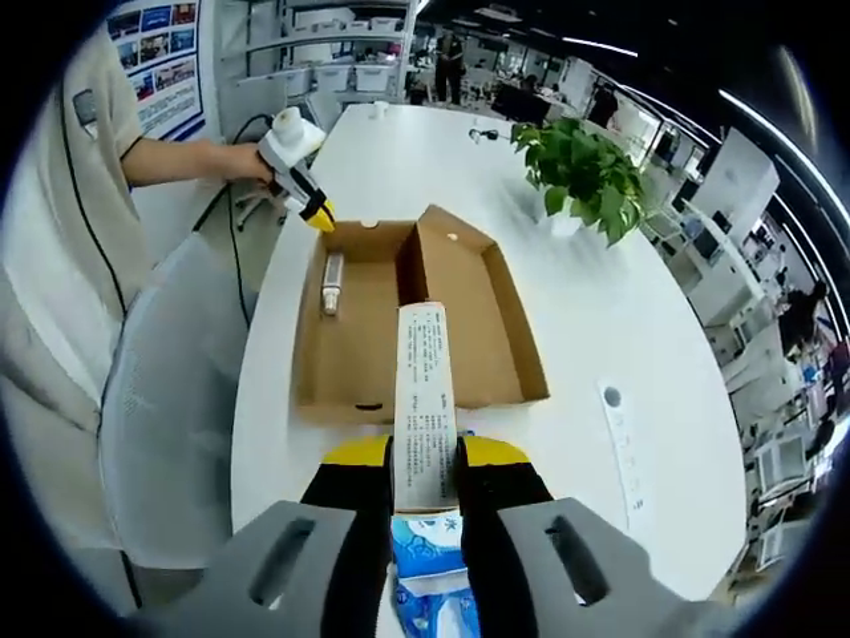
Q: Width across the white carton located at (426,428), please. (in centimeters)
A: The breadth of the white carton located at (426,428) is about 2.7 centimeters.
Q: Compare the white carton located at (426,428) with the box located at (434,258): which one is closer to the camera?
A: Of the white carton located at (426,428) and the box located at (434,258), nearest the camera position is the white carton.
Q: Find the real distance, not the image one, between the white carton located at (426,428) and the box located at (434,258). (in centimeters)
A: The white carton located at (426,428) and the box located at (434,258) sit about 32.2 centimeters from each other.
